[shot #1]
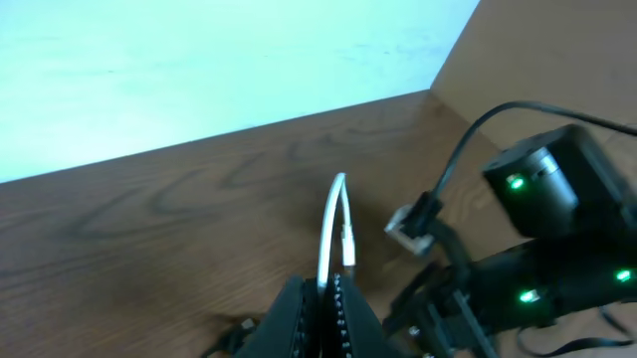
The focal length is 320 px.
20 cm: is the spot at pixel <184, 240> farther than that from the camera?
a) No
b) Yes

b

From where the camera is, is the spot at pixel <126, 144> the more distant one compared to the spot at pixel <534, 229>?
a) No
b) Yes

b

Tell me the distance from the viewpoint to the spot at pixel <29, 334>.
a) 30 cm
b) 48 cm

a

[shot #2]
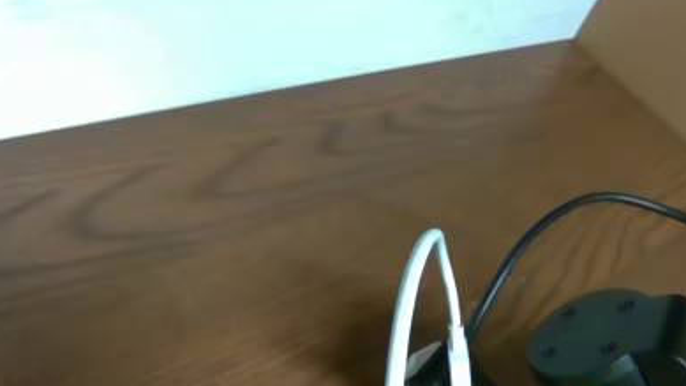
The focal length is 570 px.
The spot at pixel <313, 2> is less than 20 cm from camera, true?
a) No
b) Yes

a

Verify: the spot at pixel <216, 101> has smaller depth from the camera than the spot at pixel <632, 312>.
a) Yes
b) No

b

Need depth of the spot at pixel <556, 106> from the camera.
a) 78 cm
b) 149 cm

a

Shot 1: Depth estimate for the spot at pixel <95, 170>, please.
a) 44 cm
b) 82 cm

a

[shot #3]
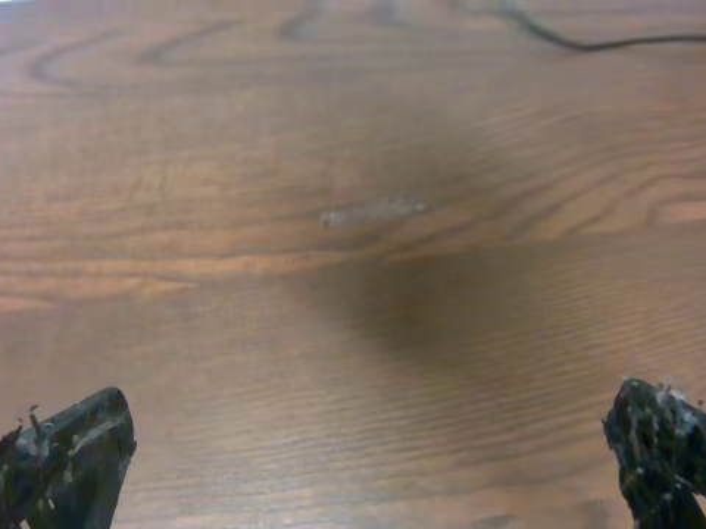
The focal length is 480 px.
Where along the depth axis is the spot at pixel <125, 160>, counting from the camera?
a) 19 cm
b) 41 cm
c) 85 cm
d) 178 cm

b

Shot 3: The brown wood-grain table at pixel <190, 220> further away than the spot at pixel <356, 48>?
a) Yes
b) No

b

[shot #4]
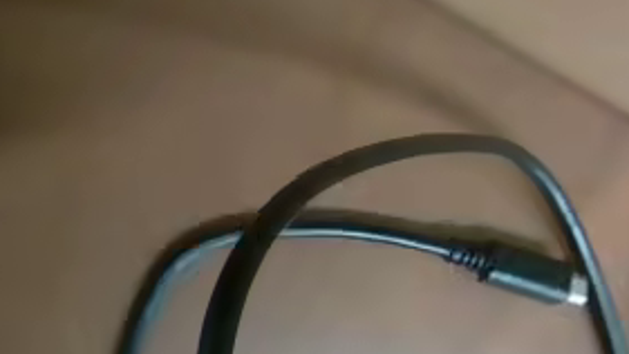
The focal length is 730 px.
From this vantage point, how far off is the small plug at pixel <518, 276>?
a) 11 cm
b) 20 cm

b

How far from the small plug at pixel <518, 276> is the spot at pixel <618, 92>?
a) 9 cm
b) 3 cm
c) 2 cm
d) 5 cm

d

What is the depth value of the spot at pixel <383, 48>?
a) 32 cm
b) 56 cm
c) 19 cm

c

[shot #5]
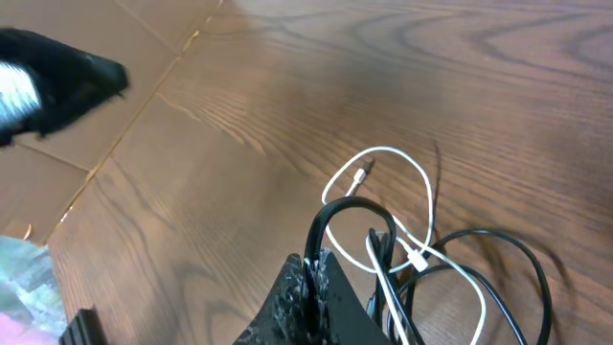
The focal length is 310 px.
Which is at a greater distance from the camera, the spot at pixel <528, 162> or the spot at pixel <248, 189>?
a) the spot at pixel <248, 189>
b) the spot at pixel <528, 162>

a

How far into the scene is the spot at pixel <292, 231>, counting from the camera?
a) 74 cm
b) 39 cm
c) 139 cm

b

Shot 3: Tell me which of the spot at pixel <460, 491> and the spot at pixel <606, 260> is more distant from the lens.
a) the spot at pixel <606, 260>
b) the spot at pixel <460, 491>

a

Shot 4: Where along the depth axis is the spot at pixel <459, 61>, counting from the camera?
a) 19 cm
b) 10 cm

a

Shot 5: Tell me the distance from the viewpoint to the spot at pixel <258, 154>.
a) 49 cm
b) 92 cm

a

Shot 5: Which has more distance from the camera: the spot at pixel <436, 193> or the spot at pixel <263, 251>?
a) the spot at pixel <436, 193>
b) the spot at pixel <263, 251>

b

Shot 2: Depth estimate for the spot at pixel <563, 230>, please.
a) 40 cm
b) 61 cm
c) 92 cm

b

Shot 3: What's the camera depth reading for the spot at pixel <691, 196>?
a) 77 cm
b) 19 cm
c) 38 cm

c

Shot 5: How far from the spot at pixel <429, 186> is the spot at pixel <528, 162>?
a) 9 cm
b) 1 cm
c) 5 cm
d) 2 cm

a

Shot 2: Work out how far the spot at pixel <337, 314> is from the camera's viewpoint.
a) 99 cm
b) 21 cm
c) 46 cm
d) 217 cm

c

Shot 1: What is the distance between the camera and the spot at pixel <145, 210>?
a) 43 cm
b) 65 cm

a

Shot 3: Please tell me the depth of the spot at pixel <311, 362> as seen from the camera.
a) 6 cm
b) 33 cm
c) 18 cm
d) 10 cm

b

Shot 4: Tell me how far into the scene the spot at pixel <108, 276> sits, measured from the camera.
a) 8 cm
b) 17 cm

b

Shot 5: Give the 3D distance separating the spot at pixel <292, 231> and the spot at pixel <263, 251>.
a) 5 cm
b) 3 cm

a

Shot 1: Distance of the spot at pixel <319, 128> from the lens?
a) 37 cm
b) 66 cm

b

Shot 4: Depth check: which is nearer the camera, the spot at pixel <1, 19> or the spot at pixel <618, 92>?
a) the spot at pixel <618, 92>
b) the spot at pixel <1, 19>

b

